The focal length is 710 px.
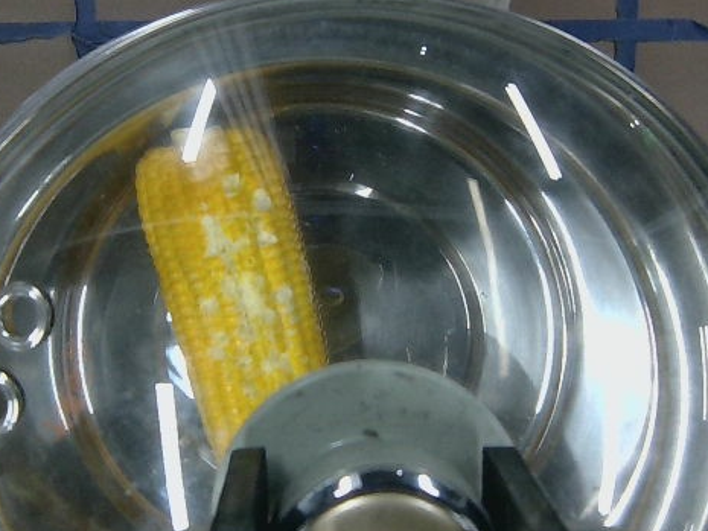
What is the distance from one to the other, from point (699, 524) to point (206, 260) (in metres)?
0.169

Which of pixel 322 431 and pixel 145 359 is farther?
pixel 145 359

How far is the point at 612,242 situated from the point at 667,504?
0.080 metres

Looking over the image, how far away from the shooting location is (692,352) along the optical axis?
213 millimetres

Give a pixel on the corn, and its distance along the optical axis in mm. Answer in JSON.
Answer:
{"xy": [230, 285], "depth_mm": 233}

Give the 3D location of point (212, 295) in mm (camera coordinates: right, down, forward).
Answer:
(-47, 10, 234)

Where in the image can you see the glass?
(562, 292)

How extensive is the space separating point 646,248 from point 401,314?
9.4 cm

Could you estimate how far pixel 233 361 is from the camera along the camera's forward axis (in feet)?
0.784

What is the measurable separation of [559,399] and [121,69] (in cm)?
18.0

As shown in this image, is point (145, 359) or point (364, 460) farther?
point (145, 359)

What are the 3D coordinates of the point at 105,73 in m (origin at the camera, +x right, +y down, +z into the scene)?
(-0.065, -0.050, 0.181)

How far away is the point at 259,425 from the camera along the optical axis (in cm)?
15.2

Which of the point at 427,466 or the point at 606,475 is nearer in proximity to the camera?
the point at 427,466

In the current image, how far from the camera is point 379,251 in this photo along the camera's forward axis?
26.3 cm

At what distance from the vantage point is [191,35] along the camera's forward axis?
18.3 centimetres

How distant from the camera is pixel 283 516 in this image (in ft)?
0.434

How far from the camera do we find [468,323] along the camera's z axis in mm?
270

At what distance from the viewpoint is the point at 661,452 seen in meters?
0.220
